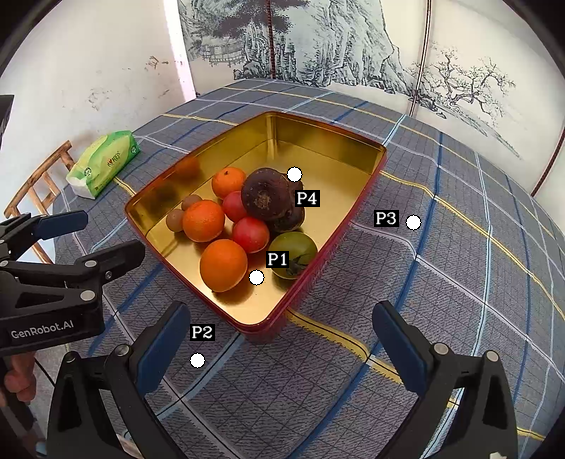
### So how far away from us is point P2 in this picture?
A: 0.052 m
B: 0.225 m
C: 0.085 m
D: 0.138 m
D

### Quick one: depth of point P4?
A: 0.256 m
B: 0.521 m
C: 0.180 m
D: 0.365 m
A

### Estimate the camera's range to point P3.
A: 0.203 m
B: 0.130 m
A

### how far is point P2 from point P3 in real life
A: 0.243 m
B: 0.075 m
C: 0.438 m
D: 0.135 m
A

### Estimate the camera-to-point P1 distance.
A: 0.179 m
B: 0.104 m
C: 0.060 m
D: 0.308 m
A

